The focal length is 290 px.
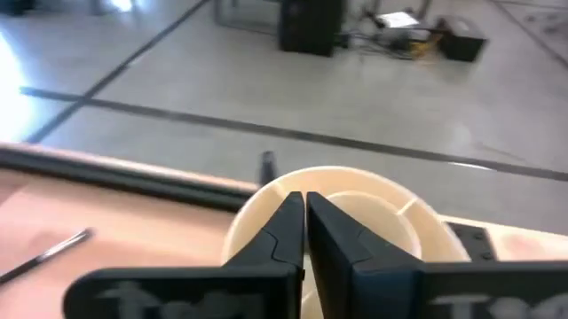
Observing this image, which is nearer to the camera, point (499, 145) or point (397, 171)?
point (397, 171)

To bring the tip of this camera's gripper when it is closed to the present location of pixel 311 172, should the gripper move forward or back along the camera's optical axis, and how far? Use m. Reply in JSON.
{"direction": "forward", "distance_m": 0.106}

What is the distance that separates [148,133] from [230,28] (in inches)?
60.88

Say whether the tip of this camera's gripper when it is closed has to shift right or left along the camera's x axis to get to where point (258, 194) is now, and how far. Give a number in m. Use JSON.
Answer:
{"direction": "left", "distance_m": 0.027}

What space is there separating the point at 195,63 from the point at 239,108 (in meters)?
0.67

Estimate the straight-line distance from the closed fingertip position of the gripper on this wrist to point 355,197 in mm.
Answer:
70

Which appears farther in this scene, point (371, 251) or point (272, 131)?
point (272, 131)

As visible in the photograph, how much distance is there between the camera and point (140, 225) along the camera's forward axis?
0.28 m

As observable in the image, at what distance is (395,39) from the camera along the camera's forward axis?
2.72 m

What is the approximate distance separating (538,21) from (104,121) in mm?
4702

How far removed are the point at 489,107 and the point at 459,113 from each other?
11.28 inches

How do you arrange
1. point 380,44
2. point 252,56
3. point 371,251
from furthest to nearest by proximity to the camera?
point 380,44 → point 252,56 → point 371,251

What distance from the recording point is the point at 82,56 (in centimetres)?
215.2

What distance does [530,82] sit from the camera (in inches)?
92.69

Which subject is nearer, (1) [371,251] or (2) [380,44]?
(1) [371,251]

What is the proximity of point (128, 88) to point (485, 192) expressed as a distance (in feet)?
7.26

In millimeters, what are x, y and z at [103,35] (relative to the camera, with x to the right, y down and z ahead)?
(-1509, -1020, 2413)

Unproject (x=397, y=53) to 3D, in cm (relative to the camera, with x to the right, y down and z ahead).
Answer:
(102.9, -92.5, 257.5)

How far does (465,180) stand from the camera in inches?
60.34

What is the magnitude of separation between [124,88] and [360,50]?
192.7 cm

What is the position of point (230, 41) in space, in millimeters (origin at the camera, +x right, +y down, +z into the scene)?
(-451, -1004, 2501)

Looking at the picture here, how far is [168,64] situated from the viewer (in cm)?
215.9

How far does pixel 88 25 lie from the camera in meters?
2.54

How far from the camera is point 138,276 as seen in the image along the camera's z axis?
0.111ft

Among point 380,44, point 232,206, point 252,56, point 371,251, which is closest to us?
point 371,251

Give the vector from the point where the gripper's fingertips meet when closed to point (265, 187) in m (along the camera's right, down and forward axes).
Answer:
(-0.022, 0.003, 0.096)

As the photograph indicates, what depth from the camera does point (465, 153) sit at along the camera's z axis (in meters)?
1.68
